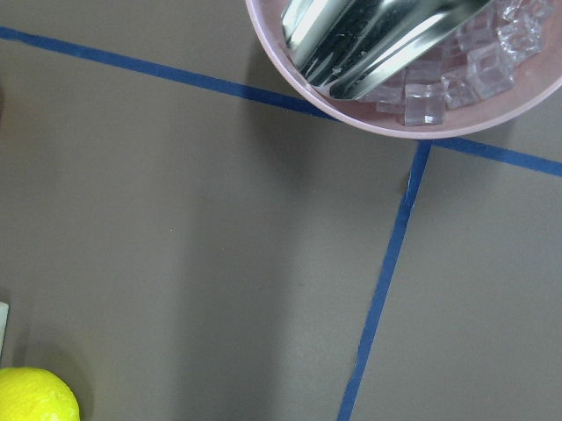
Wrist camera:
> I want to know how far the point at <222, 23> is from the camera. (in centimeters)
The depth is 32.2 cm.
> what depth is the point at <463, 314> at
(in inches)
Depth: 12.6 in.
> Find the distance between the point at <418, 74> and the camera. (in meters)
Around 0.263 m.
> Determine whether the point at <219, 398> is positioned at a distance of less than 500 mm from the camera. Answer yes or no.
Yes.
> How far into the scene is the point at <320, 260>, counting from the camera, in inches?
Around 12.9 in.
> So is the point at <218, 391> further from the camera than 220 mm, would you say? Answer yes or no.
Yes.
